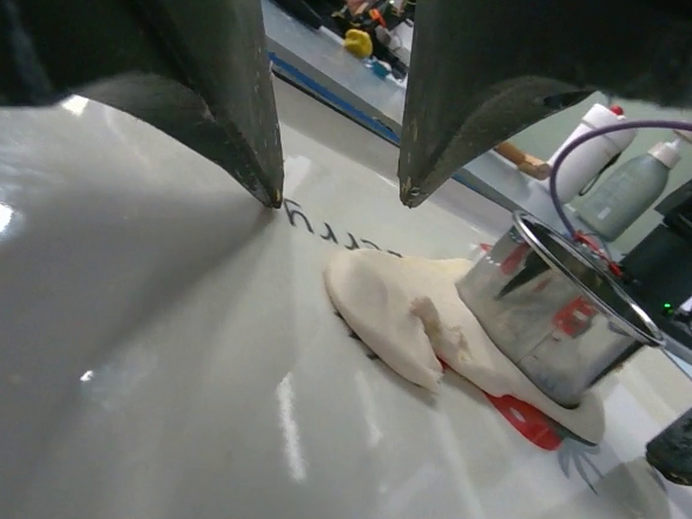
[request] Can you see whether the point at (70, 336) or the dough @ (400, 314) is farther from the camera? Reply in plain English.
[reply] The dough @ (400, 314), by depth.
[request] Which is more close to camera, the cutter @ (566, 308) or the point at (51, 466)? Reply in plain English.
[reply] It's the point at (51, 466).
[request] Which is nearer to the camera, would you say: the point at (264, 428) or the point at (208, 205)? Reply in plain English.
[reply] The point at (264, 428) is nearer.
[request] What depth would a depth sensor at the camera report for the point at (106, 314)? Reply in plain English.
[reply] The point at (106, 314) sits about 7.7 centimetres away.
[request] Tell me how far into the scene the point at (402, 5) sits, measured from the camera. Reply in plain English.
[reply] Approximately 81.7 centimetres.
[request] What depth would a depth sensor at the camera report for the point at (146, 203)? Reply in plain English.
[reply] Approximately 10.8 centimetres.
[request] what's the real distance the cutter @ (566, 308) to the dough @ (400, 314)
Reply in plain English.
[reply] About 5.1 centimetres, straight-line.
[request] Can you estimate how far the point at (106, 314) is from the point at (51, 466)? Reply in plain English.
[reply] The distance is about 2.7 centimetres.
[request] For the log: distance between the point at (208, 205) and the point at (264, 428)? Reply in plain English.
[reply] Close to 6.3 centimetres.
